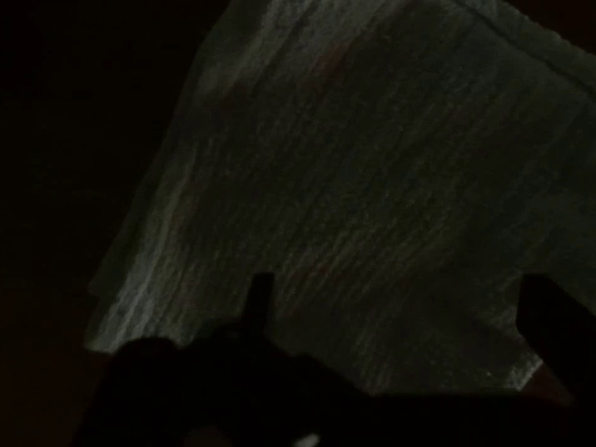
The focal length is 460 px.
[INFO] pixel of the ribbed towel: (379, 155)
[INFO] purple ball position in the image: no purple ball in view
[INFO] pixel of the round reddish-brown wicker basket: not in this picture
